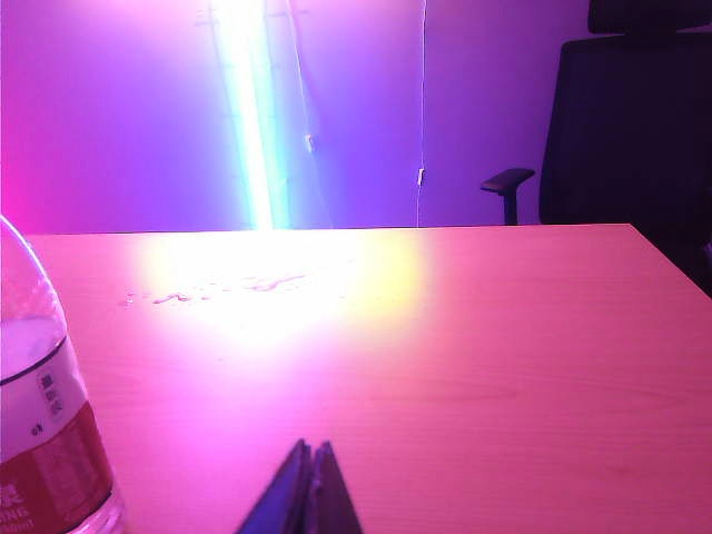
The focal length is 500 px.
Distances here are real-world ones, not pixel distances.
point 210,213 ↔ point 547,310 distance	1.68m
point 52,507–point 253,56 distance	1.74m
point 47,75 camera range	1.80m
